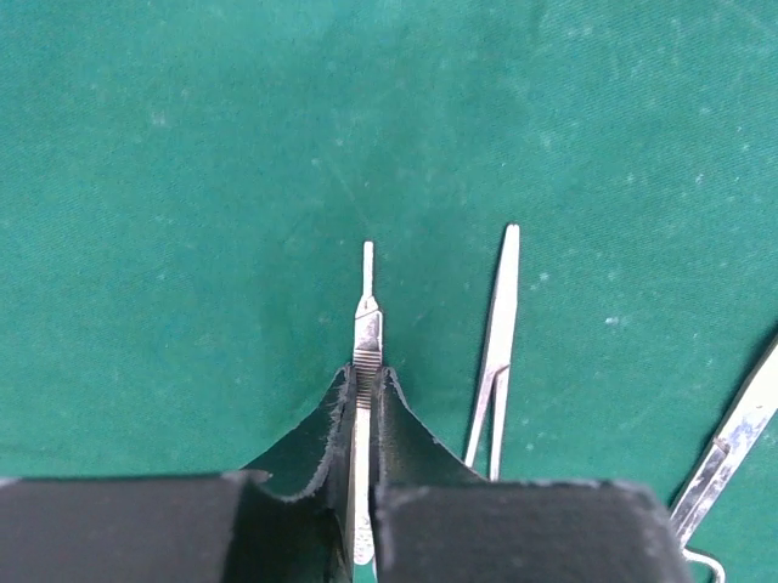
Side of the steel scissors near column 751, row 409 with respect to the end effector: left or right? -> It's right for the steel scissors near column 751, row 409.
